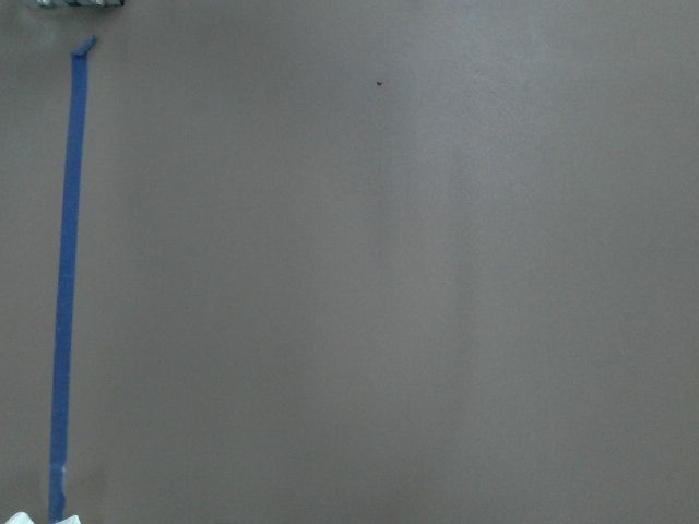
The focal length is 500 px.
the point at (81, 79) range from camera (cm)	31
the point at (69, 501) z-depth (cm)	29
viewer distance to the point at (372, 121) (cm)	30
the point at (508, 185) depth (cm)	30
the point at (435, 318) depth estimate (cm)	29
